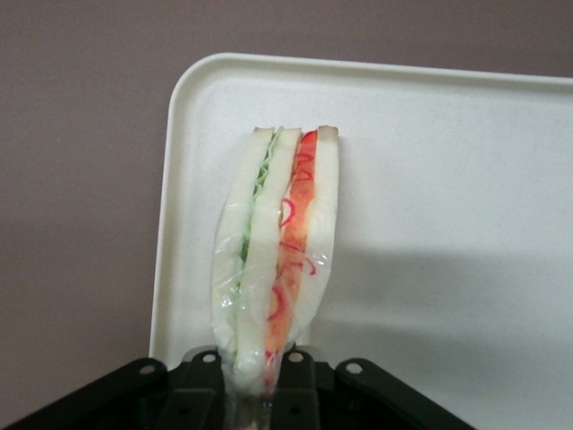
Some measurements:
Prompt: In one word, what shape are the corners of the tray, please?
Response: Rounded

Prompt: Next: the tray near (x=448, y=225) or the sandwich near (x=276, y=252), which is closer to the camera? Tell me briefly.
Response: Should be the sandwich.

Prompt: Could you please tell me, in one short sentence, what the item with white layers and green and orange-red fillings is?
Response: It is a sandwich in clear plastic wrap.

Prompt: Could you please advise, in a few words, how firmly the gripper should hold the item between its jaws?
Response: Gently, to avoid squashing it.

